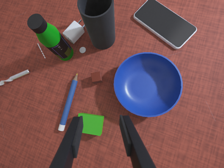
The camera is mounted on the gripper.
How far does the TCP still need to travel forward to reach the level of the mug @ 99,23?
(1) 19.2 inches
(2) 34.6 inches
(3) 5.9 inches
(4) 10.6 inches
3

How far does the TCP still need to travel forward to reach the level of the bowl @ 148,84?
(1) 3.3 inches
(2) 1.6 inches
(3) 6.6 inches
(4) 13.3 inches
3

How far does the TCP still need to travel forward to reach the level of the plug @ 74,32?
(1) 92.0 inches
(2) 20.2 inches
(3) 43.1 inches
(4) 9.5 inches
4

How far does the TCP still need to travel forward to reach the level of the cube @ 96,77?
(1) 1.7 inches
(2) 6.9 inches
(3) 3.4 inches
2

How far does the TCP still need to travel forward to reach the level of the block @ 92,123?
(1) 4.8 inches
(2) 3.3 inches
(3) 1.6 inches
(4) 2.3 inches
1

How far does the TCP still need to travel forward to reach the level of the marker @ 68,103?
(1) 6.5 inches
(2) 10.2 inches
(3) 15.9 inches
1

